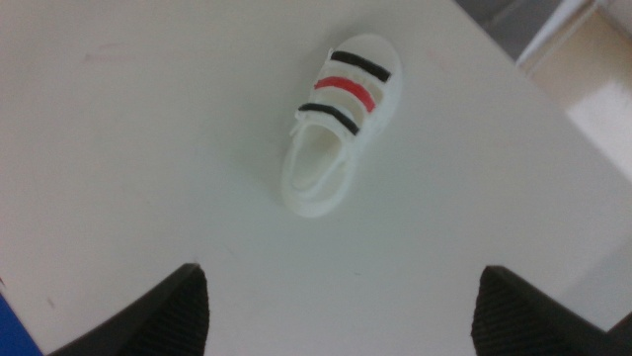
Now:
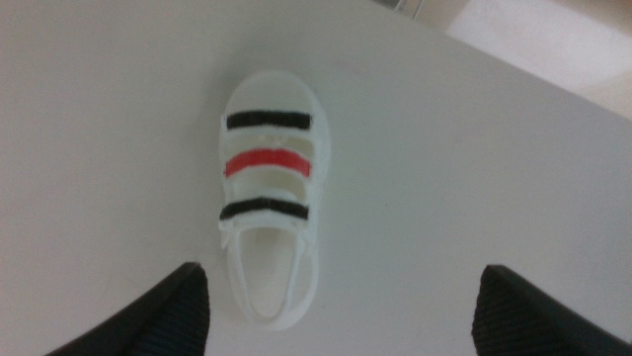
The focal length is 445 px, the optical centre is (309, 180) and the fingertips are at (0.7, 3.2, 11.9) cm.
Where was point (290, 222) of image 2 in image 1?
[343, 131]
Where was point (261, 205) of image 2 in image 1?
[329, 111]
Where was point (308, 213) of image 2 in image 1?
[358, 132]
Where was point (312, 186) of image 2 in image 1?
[369, 121]
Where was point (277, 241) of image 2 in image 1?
[327, 152]
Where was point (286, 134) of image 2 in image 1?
[368, 79]
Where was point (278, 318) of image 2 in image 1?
[304, 197]
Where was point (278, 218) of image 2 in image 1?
[337, 125]
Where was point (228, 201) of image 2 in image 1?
[309, 102]
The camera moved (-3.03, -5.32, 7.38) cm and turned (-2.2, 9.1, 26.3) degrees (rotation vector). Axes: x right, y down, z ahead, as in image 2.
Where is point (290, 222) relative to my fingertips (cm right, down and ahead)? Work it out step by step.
In image 1: (343, 131)
Lens distortion: small
Without the rotation = (343, 131) rotated by (2.2, -9.1, -26.3) degrees = (245, 120)
Shift in y = 120 - 222 = -102 px
Pixels from centre = 120 - 180 = -60 px
Depth = (focal length * move down - pixels from centre * move ahead) / shift = (445 * (-5.32) - (-60) * 7.38) / (-102) = (-2367.4 - (-442.8)) / (-102) = -1924.6 / (-102) = 18.9 cm
Right of the camera = (x - centre x) * depth / focal length = (290 - 309) * 18.9 / 445 = -0.8 cm
Down from the camera = (y - centre y) * depth / focal length = (222 - 180) * 18.9 / 445 = 1.8 cm
Offset = (right, down, depth) - fingertips = (-0.8, 1.8, 18.9) - (0.7, 3.2, 11.9) = (-1.5, -1.4, 7.0) cm
Between the fingers? no
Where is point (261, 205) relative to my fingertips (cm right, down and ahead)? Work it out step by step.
In image 1: (329, 111)
Lens distortion: small
Without the rotation = (329, 111) rotated by (2.2, -9.1, -26.3) degrees = (223, 107)
Shift in y = 107 - 205 = -98 px
Pixels from centre = 107 - 180 = -73 px
Depth = (focal length * move down - pixels from centre * move ahead) / shift = (445 * (-5.32) - (-73) * 7.38) / (-98) = (-2367.4 - (-538.74)) / (-98) = -1828.66 / (-98) = 18.7 cm
Right of the camera = (x - centre x) * depth / focal length = (261 - 309) * 18.7 / 445 = -2.0 cm
Down from the camera = (y - centre y) * depth / focal length = (205 - 180) * 18.7 / 445 = 1.1 cm
Offset = (right, down, depth) - fingertips = (-2.0, 1.1, 18.7) - (0.7, 3.2, 11.9) = (-2.7, -2.1, 6.8) cm
Between the fingers? no
